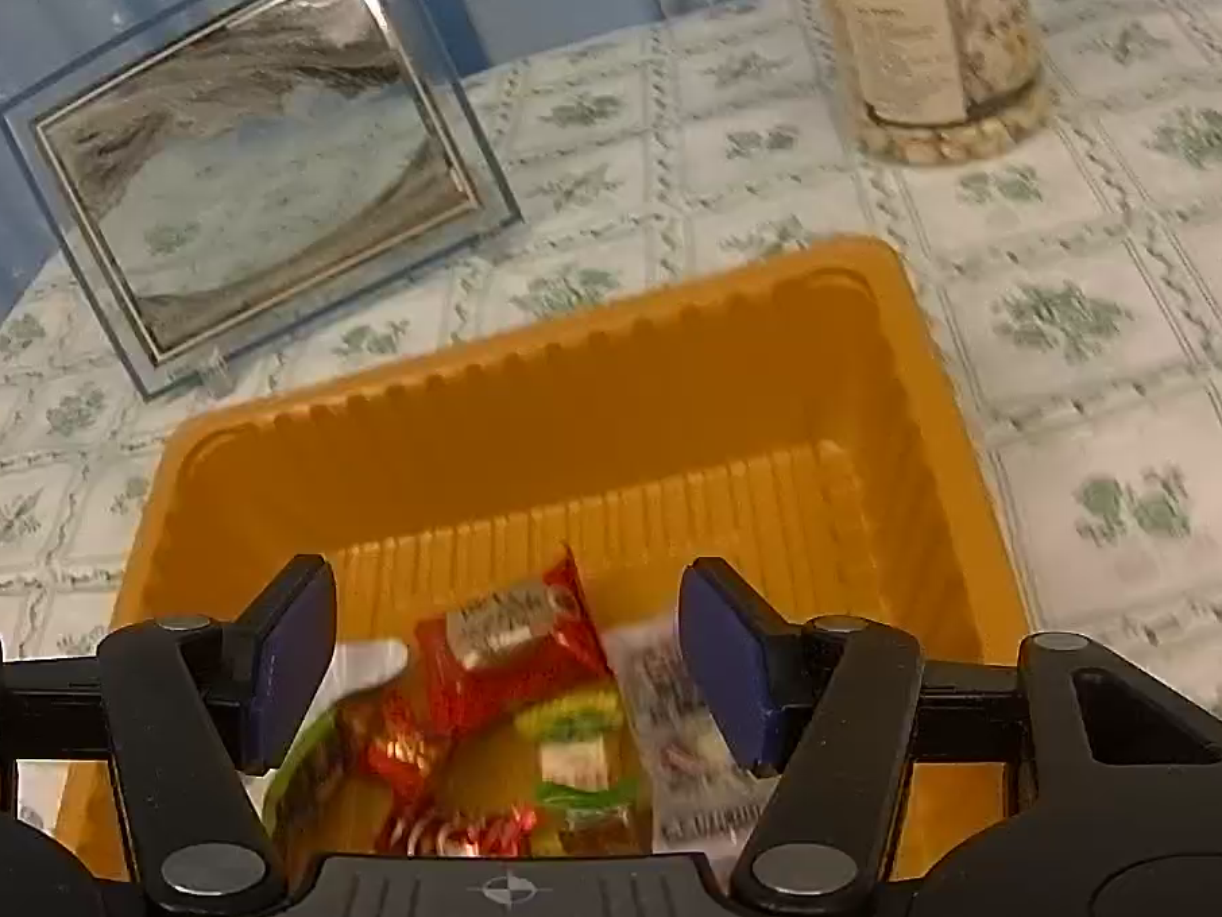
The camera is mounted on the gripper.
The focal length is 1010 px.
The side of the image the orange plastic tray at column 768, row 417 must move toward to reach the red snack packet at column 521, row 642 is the left.
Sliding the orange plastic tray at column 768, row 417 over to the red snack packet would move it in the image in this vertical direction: down.
